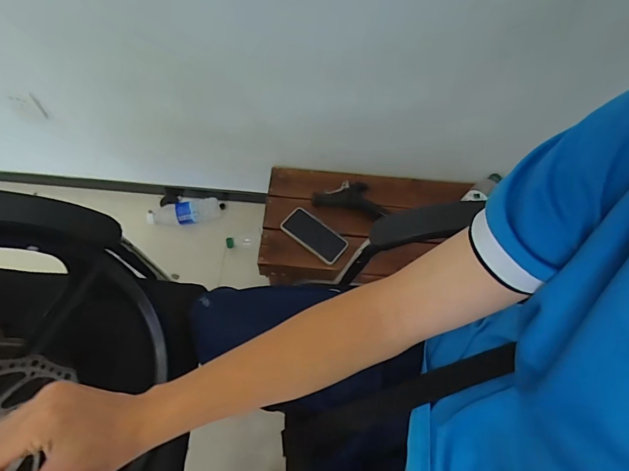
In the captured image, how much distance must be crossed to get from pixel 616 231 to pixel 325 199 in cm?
77.9

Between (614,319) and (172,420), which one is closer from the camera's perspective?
(614,319)

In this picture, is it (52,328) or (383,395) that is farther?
(52,328)

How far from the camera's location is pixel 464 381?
0.437 meters

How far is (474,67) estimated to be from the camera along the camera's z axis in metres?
0.656

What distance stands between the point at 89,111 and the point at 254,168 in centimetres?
40.3

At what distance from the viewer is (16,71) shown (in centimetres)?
81.9

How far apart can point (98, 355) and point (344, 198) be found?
2.098 feet

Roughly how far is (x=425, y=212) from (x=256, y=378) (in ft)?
0.911

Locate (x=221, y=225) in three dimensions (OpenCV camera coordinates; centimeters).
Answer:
(-26.8, -3.0, 112.8)

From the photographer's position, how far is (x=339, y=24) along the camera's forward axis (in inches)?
17.60

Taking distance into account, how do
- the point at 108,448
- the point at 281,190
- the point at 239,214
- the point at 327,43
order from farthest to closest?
the point at 239,214
the point at 281,190
the point at 327,43
the point at 108,448

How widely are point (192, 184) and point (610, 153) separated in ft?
3.472

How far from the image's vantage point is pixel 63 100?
2.896 ft

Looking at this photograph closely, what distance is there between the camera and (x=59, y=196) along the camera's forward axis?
116.2 centimetres

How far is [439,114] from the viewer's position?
769 millimetres

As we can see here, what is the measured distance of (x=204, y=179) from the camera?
1.119 m

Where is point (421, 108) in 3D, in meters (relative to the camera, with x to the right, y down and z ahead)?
(0.203, -0.241, 0.740)

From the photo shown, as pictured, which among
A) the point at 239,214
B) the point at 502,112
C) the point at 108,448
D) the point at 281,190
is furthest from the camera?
the point at 239,214

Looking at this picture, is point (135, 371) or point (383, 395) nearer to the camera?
point (383, 395)

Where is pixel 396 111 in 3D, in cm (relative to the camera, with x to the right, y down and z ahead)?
(15.5, -23.6, 74.4)

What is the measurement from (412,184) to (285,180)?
337 millimetres

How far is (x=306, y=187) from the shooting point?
101.7cm
